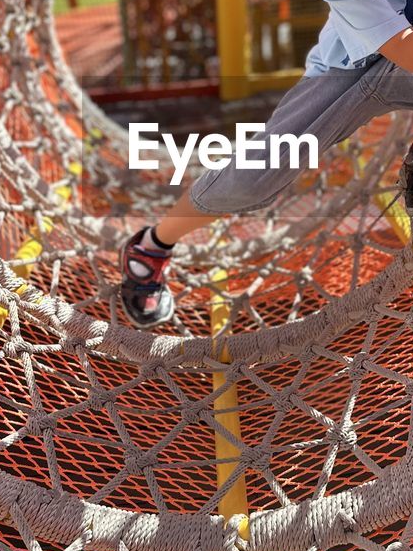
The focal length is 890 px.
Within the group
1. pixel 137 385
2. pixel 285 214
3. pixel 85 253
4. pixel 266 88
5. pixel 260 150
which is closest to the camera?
pixel 260 150

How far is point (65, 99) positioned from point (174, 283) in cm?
96

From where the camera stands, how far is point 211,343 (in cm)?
162

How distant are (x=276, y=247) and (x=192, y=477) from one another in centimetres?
80

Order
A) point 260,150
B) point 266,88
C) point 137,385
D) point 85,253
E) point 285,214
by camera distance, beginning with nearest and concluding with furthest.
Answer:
point 260,150, point 137,385, point 85,253, point 285,214, point 266,88

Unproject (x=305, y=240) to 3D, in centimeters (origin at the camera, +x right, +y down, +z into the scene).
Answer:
(23, -8, 211)

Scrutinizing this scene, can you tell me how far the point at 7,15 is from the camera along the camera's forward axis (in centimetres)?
217

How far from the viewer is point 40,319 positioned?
1597 mm

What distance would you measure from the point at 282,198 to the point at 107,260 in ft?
1.69

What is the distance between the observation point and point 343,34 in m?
1.16

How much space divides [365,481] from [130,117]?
2.69 m

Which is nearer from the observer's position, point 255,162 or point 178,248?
point 255,162

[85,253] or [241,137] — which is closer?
[241,137]

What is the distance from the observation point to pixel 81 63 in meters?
4.51

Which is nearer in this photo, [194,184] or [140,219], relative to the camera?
[194,184]

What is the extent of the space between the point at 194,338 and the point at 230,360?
8 cm

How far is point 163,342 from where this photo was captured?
1.61 metres

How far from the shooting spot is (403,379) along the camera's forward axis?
1.22 m

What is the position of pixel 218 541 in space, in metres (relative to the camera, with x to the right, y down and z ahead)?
(0.02, 0.33, 1.18)

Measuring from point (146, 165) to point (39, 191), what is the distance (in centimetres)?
95

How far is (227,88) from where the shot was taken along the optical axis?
375 cm

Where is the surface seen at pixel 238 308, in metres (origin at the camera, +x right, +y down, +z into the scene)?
(0.07, 0.06, 1.84)

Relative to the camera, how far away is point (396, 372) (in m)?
1.35
